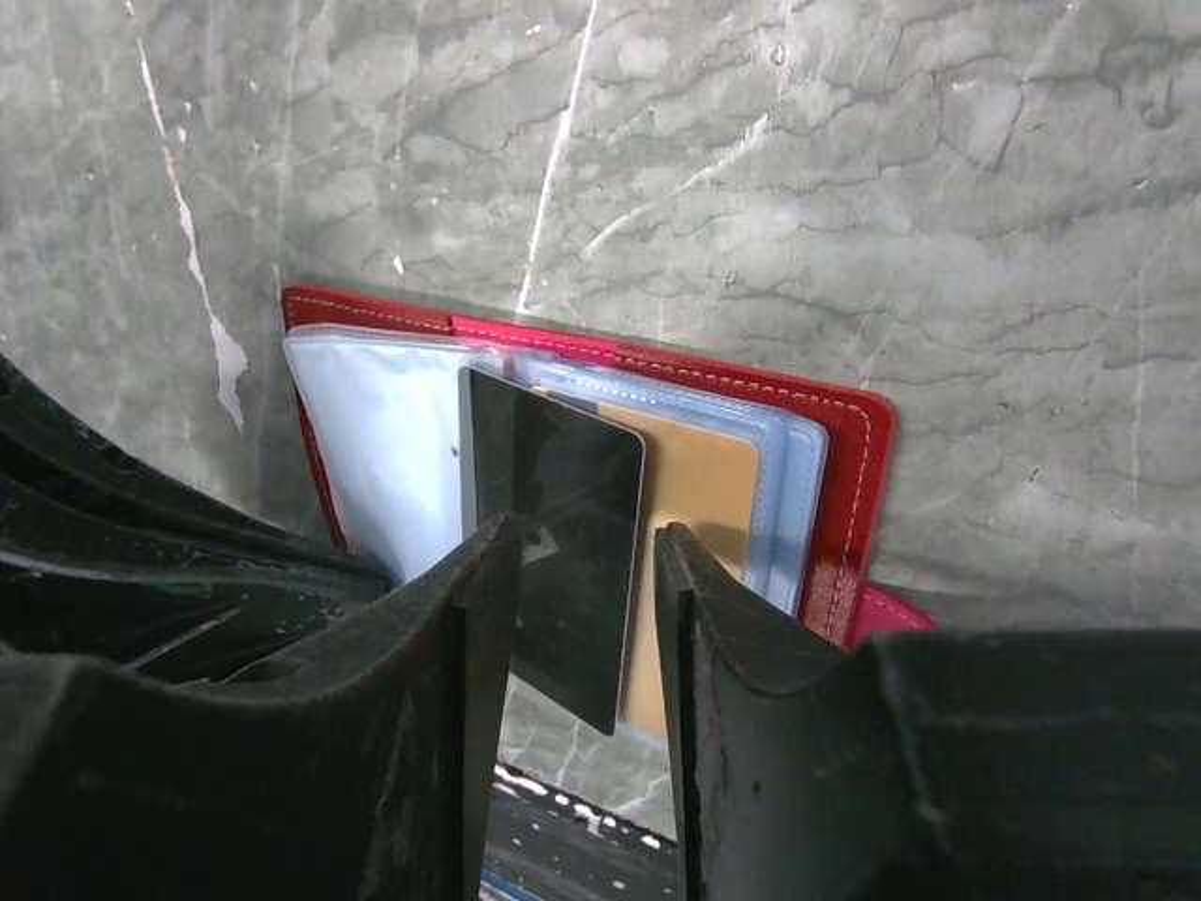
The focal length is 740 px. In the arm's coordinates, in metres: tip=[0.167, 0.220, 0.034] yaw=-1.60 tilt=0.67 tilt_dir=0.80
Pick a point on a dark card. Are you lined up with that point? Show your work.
Dark card: at (554, 545)
Spot straight below the gripper: (628, 502)
Error right in the image: about -0.021 m
Error up in the image: about -0.018 m
Image right, in the arm's axes = (cos(yaw), sin(yaw)) = (cos(-1.60), sin(-1.60)) = (-0.029, -1.000)
Image up, in the arm's axes = (-sin(yaw), cos(yaw)) = (1.000, -0.029)
Move = error right * image right + error up * image up = -0.021 * (-0.029, -1.000) + (-0.018) * (1.000, -0.029) = (-0.017, 0.022) m
Goal = tip + move = (0.167, 0.220) + (-0.017, 0.022) = (0.150, 0.242) m
Distance to move = sqrt((-0.017)^2 + 0.022^2) = 0.028 m
Lined up (within 0.02 m)? 0.028 >= 0.02, so no
